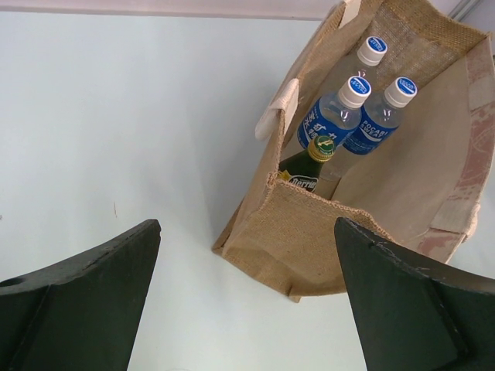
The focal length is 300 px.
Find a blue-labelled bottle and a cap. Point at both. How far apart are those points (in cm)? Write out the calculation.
Blue-labelled bottle: pixel (334, 116), depth ≈ 36.2 cm
Cap: pixel (403, 89), depth ≈ 35.0 cm
Offset in the image plane ≈ 8.3 cm
Depth offset = 36.2 - 35.0 = 1.2 cm
Straight-line distance = √(offset in the image plane² + depth offset²) = √(8.3² + 1.2²) = 8.4 cm
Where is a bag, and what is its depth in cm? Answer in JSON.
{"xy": [413, 191], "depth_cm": 33.8}
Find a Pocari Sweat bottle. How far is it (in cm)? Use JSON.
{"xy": [382, 110], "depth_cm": 37.7}
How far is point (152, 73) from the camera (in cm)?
53.1
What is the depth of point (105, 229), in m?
0.415
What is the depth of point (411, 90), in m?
0.352
